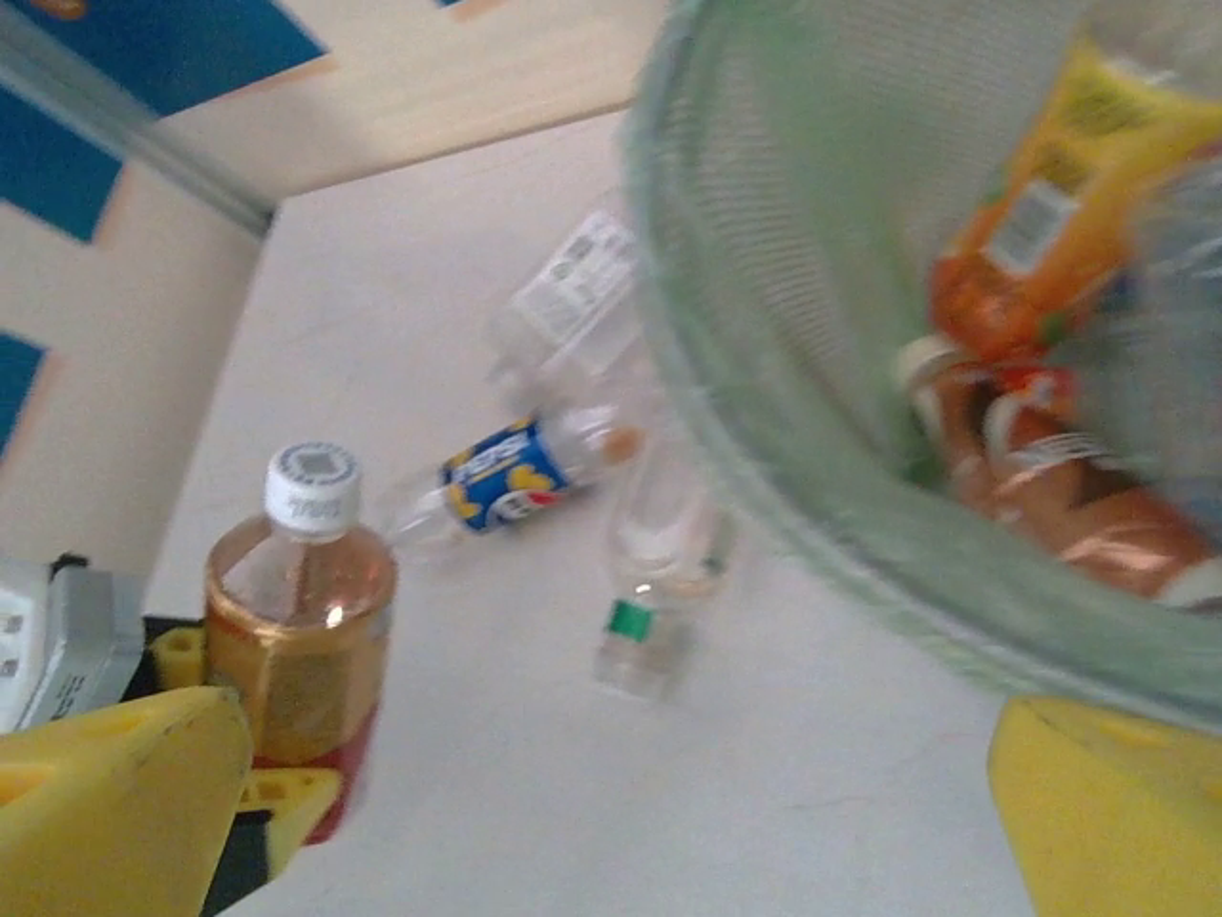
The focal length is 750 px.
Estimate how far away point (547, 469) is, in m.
0.457
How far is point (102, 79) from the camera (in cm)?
69.0
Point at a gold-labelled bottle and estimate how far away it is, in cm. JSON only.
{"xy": [298, 583], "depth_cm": 25.5}
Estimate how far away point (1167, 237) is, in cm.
22.1
